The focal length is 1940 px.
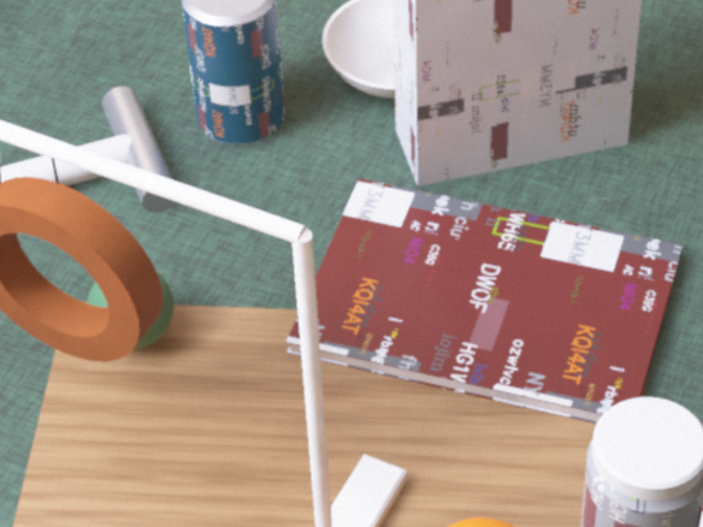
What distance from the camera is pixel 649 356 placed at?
1.26 meters

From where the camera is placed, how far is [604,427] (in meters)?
1.08

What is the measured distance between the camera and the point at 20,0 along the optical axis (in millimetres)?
1547

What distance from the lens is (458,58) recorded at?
1310mm

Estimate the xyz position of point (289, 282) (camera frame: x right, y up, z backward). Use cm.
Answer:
(-4.2, -1.3, -133.2)

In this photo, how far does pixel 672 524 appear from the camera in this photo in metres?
1.07

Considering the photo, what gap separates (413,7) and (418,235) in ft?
0.54

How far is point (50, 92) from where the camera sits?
4.828 feet

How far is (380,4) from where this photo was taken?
4.893ft

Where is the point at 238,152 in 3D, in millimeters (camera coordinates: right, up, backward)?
(-82, 81, -1421)

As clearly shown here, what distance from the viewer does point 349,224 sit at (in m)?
1.35

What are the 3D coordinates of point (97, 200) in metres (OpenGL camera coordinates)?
(-0.182, 0.045, -1.392)

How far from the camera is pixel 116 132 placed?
4.630 ft

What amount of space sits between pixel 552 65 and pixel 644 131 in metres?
0.12

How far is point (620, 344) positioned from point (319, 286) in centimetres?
20.5
